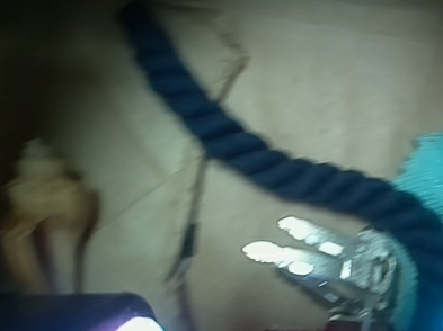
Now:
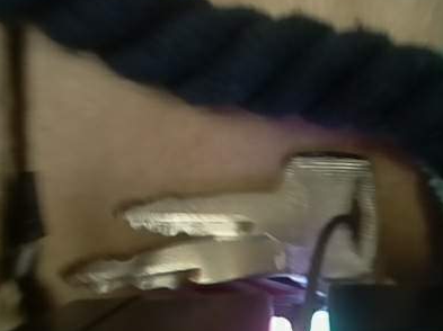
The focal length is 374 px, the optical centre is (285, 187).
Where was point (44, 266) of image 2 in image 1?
[190, 271]
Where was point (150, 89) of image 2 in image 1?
[257, 189]
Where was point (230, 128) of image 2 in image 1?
[291, 209]
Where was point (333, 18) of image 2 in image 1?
[342, 163]
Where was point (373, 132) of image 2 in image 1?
[357, 214]
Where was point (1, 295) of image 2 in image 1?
[170, 283]
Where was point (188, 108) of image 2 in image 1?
[273, 199]
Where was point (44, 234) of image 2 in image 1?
[195, 254]
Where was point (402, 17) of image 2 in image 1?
[373, 164]
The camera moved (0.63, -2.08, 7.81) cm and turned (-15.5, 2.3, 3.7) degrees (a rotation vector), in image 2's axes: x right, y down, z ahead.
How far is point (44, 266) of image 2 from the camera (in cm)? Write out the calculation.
Same point in image 1: (190, 271)
Lens distortion: too large to triangulate
Estimated depth ≈ 7.4 cm
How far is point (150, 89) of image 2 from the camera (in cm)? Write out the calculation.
Same point in image 1: (257, 189)
Lens distortion: small
Corrected for the turn = (257, 189) rotated by (15.5, -2.3, -3.7) degrees = (237, 88)
Parallax in x = 237 − 150 = 87 px
Pixels from centre = 237 − 285 = -48 px
Depth = (focal length × move right − pixels from centre × move ahead) / parallax = (374 × 0.63 − (-48) × 7.81) / 87 = (235.62 − (-374.88)) / 87 = 610.5 / 87 = 7.0 cm
